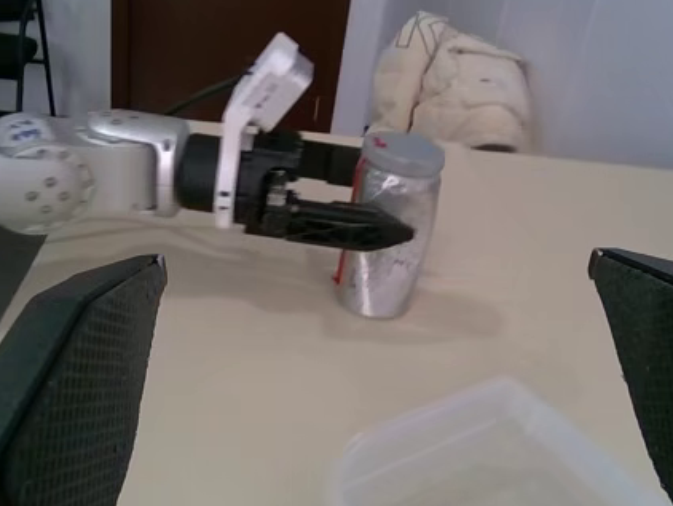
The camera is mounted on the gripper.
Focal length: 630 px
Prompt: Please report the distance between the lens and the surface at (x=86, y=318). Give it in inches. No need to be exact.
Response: Approximately 3 in.

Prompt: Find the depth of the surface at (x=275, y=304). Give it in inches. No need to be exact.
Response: I'd say 15 in.

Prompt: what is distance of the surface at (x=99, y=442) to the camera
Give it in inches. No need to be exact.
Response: The camera is 3 in from the surface at (x=99, y=442).

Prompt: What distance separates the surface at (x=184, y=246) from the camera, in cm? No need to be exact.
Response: Somewhere near 43 cm.

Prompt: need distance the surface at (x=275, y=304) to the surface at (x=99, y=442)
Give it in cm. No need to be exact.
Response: Around 32 cm, point to point.

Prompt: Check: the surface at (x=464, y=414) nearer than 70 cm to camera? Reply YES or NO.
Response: YES

